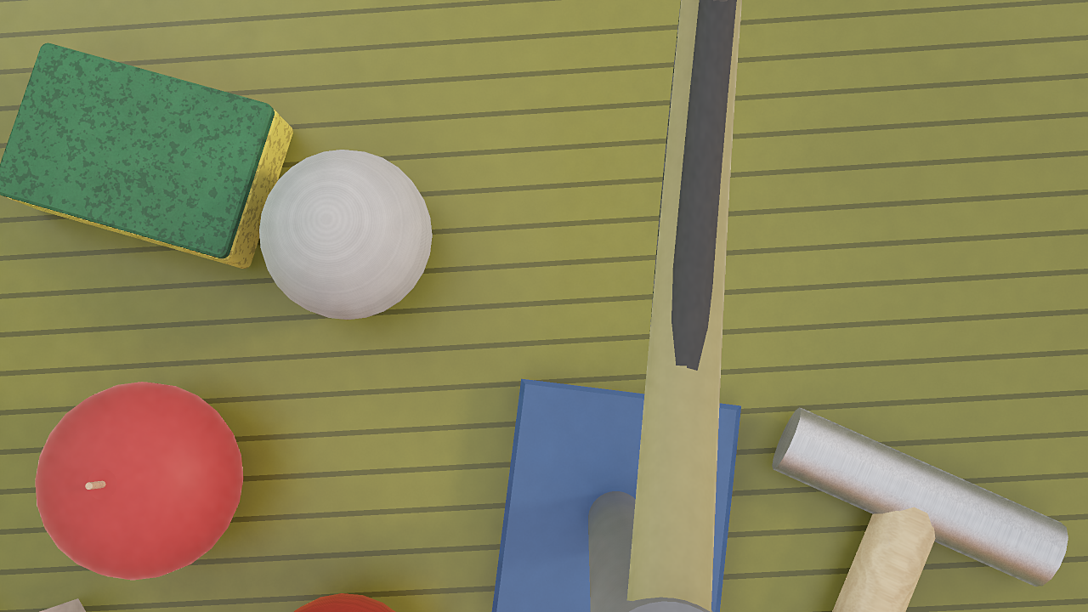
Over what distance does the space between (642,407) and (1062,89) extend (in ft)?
0.73

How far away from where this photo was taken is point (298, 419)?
17.65 inches

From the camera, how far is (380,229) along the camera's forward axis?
39.4 cm

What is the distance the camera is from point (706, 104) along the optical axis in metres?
0.21

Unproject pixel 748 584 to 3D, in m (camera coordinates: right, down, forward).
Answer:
(0.083, 0.113, 0.434)

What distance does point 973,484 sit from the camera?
41.9cm

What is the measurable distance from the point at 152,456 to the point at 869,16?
340 millimetres

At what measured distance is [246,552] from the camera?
0.44 m

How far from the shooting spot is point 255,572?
442 millimetres

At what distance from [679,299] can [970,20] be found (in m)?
0.33

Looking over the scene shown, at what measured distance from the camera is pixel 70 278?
45.9 centimetres

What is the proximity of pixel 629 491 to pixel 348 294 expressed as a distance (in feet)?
0.44

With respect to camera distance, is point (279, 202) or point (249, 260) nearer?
point (279, 202)

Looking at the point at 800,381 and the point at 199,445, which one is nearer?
the point at 199,445

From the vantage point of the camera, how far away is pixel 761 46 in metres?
0.46

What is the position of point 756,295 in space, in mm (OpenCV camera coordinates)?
(89, -4, 447)
